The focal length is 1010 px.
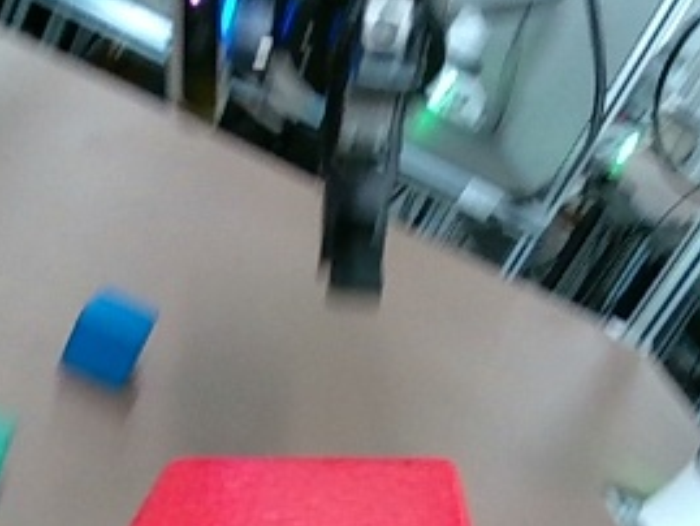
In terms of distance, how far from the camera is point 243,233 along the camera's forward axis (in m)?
1.222

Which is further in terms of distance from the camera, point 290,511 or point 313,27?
point 313,27

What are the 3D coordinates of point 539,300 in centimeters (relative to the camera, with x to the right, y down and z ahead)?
(30.7, 6.3, 163.0)

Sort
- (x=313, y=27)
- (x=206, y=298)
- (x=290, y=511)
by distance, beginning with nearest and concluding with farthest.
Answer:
(x=290, y=511), (x=313, y=27), (x=206, y=298)

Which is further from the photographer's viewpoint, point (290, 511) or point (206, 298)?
point (206, 298)

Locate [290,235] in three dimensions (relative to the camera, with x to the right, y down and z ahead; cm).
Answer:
(-7.6, -3.3, 129.9)

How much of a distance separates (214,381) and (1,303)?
0.185 m

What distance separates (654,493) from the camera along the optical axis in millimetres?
1124

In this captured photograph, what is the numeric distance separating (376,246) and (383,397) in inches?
19.27

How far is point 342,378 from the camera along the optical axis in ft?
3.255

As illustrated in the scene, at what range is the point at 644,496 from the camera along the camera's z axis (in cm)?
110.2

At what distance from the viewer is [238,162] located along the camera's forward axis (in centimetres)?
147.5

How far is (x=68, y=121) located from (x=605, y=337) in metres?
0.894

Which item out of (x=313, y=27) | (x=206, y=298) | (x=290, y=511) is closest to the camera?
(x=290, y=511)

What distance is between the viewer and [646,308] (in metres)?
1.689

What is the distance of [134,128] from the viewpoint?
54.38 inches

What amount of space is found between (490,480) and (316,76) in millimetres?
552

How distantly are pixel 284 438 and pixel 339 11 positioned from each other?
0.432m

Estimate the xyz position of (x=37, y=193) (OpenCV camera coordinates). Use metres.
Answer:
(-0.315, -0.068, 1.029)

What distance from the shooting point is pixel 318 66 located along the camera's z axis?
506 mm

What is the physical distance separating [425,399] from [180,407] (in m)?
0.332

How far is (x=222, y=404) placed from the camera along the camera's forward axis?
83.1cm
